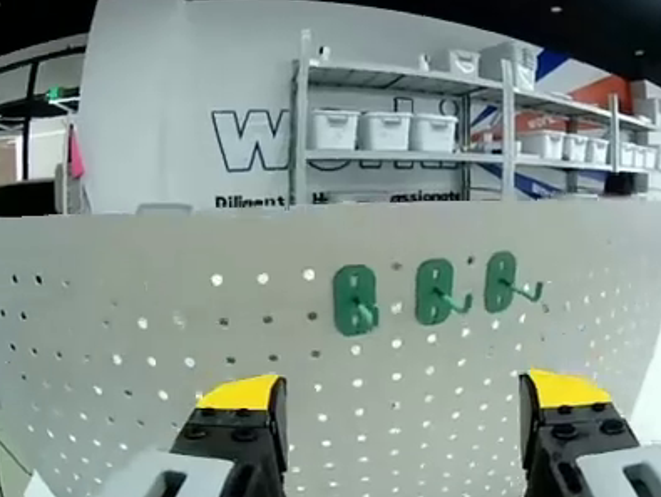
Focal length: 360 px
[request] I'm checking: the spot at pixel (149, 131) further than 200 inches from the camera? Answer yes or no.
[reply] no
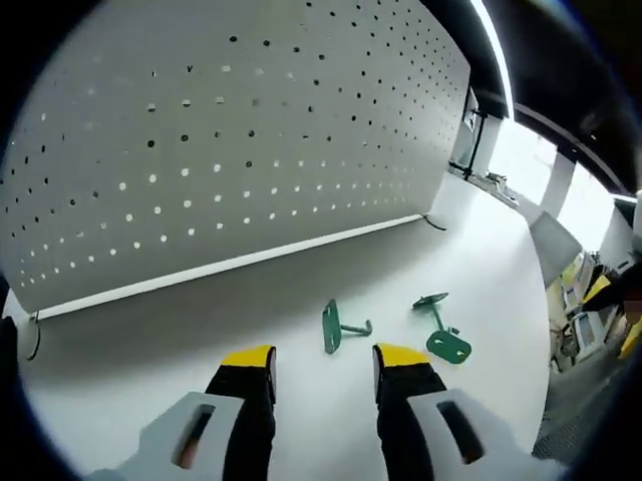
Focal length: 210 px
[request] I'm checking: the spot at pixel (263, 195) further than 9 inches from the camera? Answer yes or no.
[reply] no
